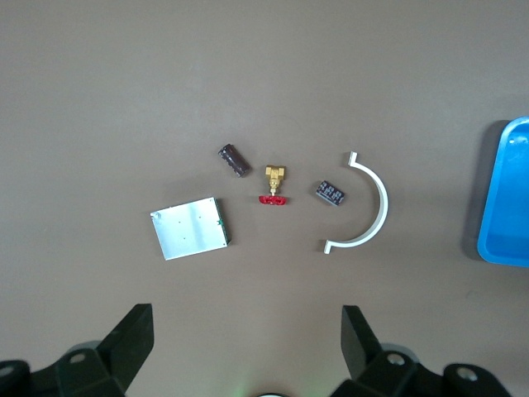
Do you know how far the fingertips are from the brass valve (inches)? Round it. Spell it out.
eighteen inches
